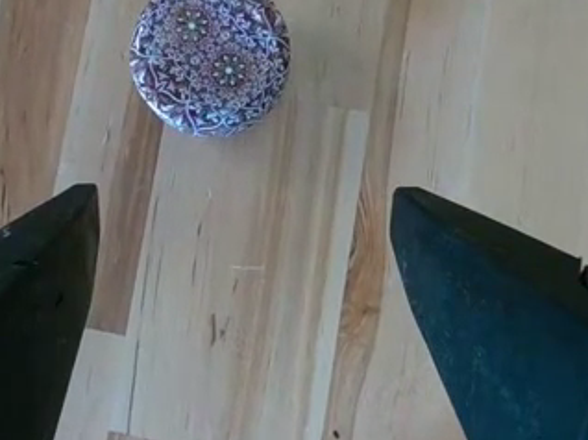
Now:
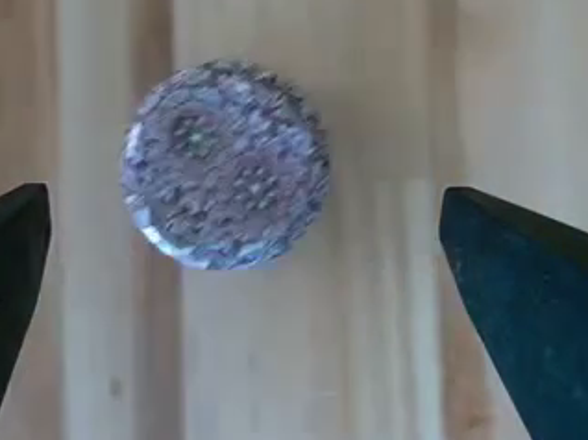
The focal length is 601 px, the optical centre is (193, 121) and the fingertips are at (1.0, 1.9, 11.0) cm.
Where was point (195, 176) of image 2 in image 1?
[185, 54]
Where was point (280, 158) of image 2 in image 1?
[252, 51]
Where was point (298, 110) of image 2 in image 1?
[272, 19]
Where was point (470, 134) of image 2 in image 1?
[409, 81]
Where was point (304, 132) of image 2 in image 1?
[273, 35]
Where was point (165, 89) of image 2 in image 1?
out of view
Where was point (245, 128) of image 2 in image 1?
[230, 25]
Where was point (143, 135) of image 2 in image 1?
[153, 17]
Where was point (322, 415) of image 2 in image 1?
[249, 283]
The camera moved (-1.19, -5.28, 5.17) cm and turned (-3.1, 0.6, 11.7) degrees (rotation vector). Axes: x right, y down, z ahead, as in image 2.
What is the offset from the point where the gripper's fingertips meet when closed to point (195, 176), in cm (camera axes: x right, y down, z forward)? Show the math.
Same point in image 1: (185, 54)
Lens distortion: small
Without the rotation = (185, 54) rotated by (3.1, -0.6, -11.7) degrees = (162, 25)
Parallax in y = 25 - 176 = -151 px
Pixels from centre = 25 - 121 = -96 px
Depth = (focal length * move down - pixels from centre * move ahead) / parallax = (601 * (-5.28) - (-96) * 5.17) / (-151) = (-3173.28 - (-496.32)) / (-151) = -2676.96 / (-151) = 17.7 cm
Right of the camera = (x - centre x) * depth / focal length = (195 - 193) * 17.7 / 601 = 0.1 cm
Down from the camera = (y - centre y) * depth / focal length = (176 - 121) * 17.7 / 601 = 1.6 cm
Offset = (right, down, depth) - fingertips = (0.1, 1.6, 17.7) - (1.0, 1.9, 11.0) = (-0.9, -0.3, 6.7) cm
Would the fingertips close on that exact spot? no
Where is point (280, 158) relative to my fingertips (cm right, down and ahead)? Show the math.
Same point in image 1: (252, 51)
Lens distortion: small
Without the rotation = (252, 51) rotated by (3.1, -0.6, -11.7) degrees = (227, 8)
Parallax in y = 8 - 158 = -150 px
Pixels from centre = 8 - 121 = -113 px
Depth = (focal length * move down - pixels from centre * move ahead) / parallax = (601 * (-5.28) - (-113) * 5.17) / (-150) = (-3173.28 - (-584.21)) / (-150) = -2589.07 / (-150) = 17.3 cm
Right of the camera = (x - centre x) * depth / focal length = (280 - 193) * 17.3 / 601 = 2.5 cm
Down from the camera = (y - centre y) * depth / focal length = (158 - 121) * 17.3 / 601 = 1.1 cm
Offset = (right, down, depth) - fingertips = (2.5, 1.1, 17.3) - (1.0, 1.9, 11.0) = (1.5, -0.8, 6.3) cm
Would the fingertips close on that exact spot? no
